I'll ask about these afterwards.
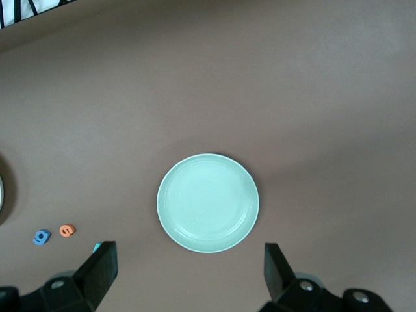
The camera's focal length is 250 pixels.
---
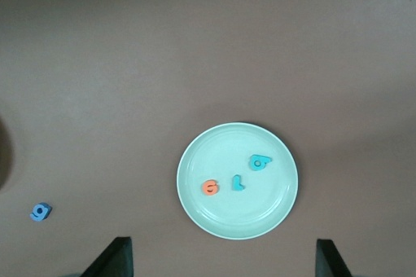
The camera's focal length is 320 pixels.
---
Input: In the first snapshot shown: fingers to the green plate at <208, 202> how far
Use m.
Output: 0.346m
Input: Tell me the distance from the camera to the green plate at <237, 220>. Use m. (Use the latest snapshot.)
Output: 0.544m
